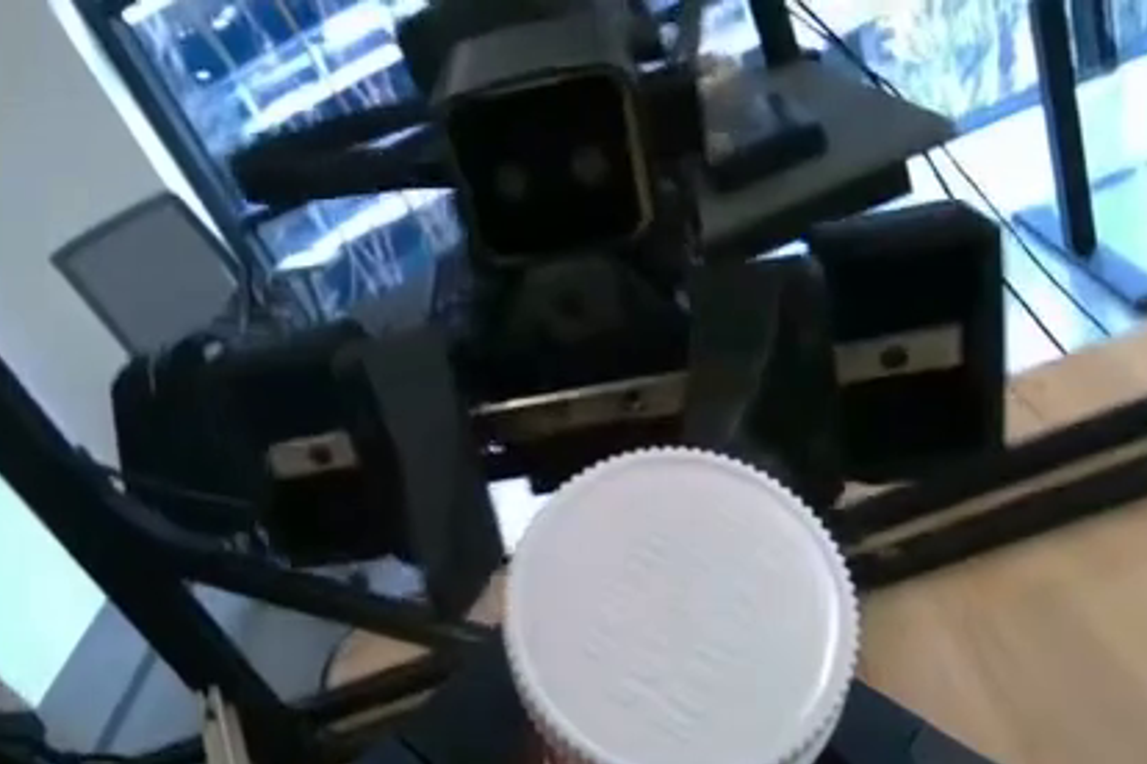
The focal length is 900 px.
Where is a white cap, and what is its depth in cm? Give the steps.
Location: (680, 599)
Opposite edges: (505, 626), (857, 626)
Span in pixels = 857 - 505 = 352 px
Real span: about 2.7 cm
Depth = focal length * real span / span in pixels = 900 * 2.7 / 352 = 6.9 cm
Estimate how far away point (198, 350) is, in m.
2.287
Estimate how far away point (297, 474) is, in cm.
21.4
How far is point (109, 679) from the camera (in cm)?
277.7
